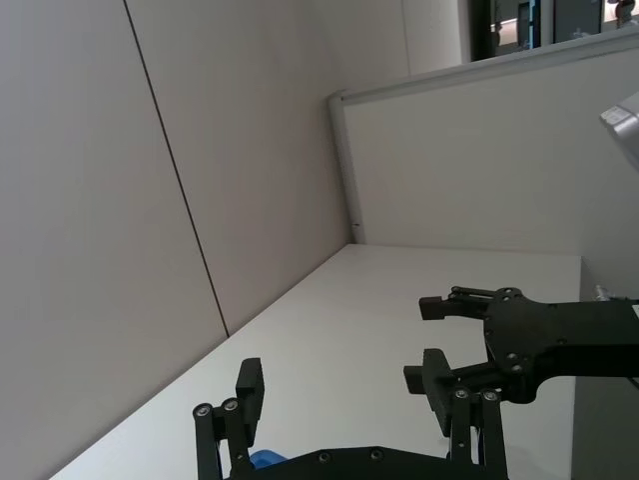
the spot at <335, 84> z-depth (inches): 36
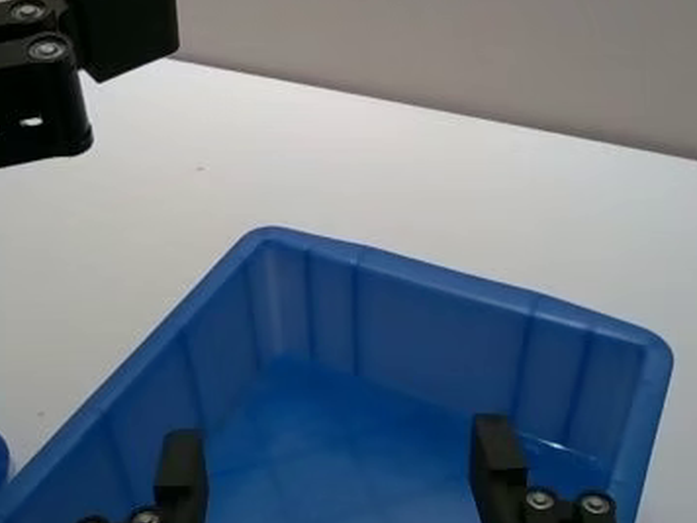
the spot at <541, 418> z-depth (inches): 13
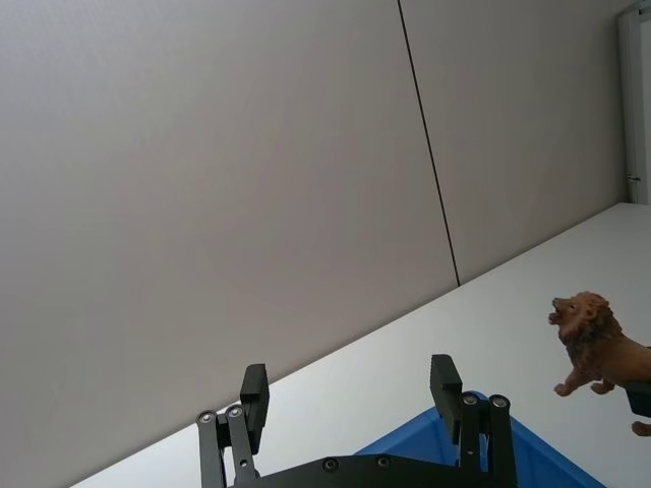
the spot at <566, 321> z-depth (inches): 10
